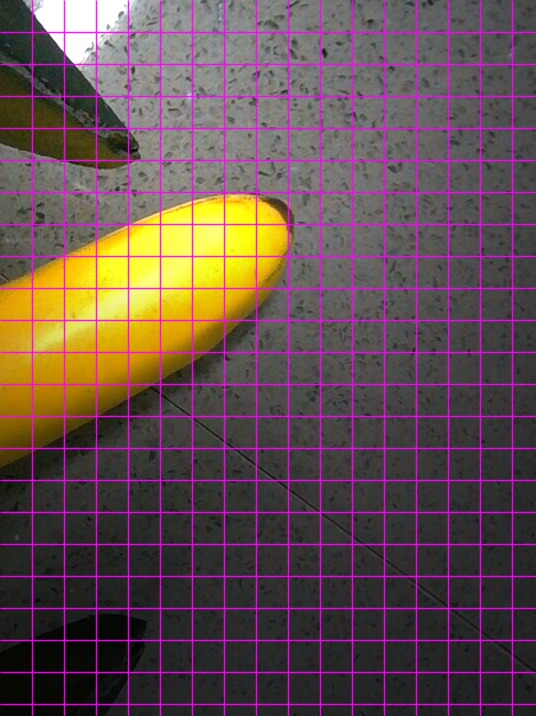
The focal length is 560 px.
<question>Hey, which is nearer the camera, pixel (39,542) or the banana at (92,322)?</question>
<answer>The banana at (92,322) is the nearer one.</answer>
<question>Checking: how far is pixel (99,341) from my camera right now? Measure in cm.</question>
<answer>Around 11.7 centimetres.</answer>
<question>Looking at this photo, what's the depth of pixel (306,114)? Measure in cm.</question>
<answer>About 16.0 centimetres from the camera.</answer>
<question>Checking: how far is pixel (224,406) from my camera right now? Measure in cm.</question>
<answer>Depth: 16.6 centimetres.</answer>
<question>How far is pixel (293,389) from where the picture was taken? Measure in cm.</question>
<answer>I'd say 17.1 centimetres.</answer>
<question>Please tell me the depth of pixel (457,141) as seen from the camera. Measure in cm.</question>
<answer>That's 17.5 centimetres.</answer>
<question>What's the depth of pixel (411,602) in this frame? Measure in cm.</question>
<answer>It's about 19.5 centimetres away.</answer>
